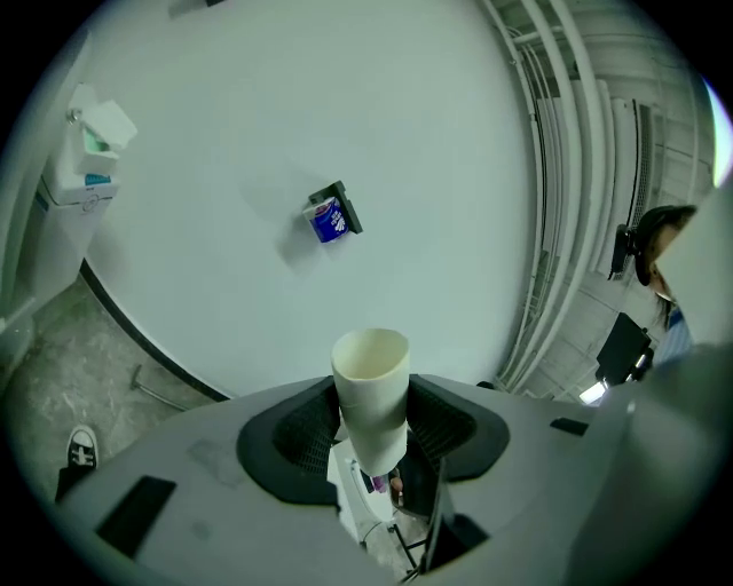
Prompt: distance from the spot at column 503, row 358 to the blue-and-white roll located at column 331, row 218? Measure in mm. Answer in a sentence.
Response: The estimated distance from the blue-and-white roll located at column 331, row 218 to the spot at column 503, row 358 is 3357 mm.

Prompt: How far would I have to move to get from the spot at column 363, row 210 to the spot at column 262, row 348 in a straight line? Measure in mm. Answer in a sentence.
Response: Measured in 3D, the distance from the spot at column 363, row 210 to the spot at column 262, row 348 is 708 mm.

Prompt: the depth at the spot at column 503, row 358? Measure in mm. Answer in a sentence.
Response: From the viewpoint of this photo, the spot at column 503, row 358 is 2411 mm away.

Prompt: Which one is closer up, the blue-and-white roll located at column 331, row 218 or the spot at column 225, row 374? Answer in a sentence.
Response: Measured from the camera, the closer of the blue-and-white roll located at column 331, row 218 and the spot at column 225, row 374 is the blue-and-white roll located at column 331, row 218.

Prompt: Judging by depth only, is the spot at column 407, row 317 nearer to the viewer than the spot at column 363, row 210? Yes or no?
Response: no

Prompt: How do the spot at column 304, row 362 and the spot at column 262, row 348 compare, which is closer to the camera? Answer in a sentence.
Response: Depth-wise, of the spot at column 304, row 362 and the spot at column 262, row 348, the nearer is the spot at column 262, row 348.

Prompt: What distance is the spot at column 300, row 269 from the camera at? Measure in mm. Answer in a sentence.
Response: The spot at column 300, row 269 has a depth from the camera of 595 mm.

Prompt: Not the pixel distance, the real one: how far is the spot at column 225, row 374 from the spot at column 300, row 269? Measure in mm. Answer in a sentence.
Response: Between the spot at column 225, row 374 and the spot at column 300, row 269, the distance is 662 mm.

